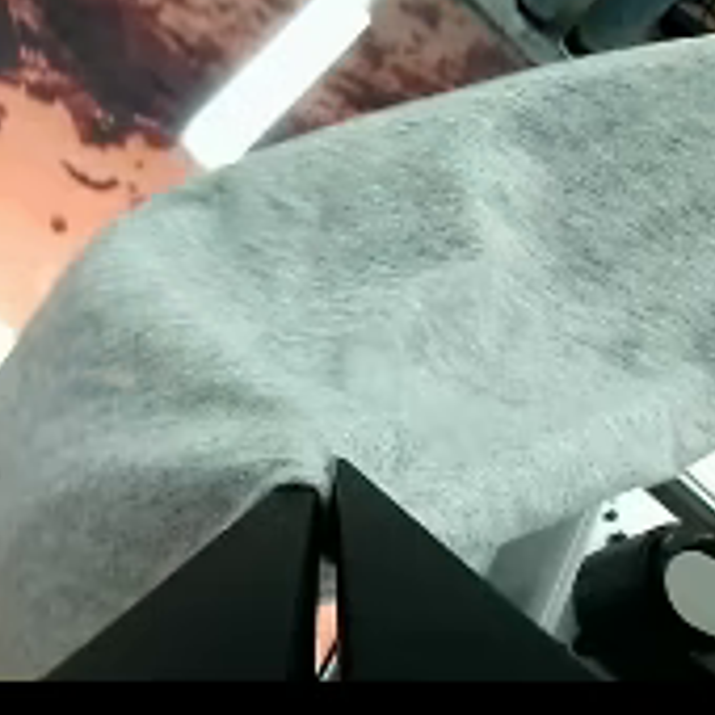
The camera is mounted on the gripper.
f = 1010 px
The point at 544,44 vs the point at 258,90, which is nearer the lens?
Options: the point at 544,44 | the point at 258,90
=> the point at 258,90
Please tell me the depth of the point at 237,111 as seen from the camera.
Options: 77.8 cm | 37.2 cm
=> 77.8 cm
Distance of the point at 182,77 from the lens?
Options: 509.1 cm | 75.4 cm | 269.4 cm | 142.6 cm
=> 75.4 cm
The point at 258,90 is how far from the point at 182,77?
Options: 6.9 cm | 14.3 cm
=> 6.9 cm
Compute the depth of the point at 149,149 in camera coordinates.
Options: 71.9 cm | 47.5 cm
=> 71.9 cm
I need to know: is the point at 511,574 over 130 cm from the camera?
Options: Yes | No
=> No
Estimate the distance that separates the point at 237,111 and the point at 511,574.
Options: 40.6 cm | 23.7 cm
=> 40.6 cm
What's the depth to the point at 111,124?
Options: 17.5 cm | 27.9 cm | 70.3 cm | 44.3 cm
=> 70.3 cm
